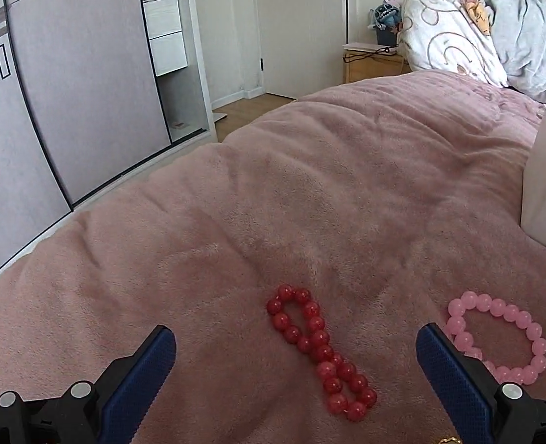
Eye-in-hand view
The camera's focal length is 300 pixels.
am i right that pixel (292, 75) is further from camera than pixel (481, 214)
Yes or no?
yes

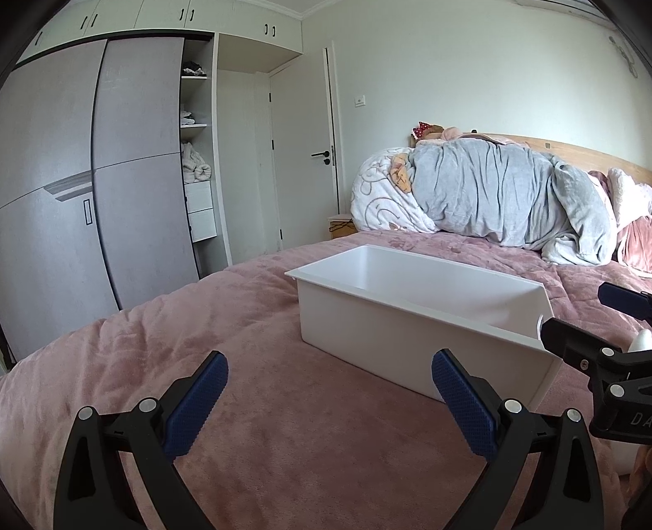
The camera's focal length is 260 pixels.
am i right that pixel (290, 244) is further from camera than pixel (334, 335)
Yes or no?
yes

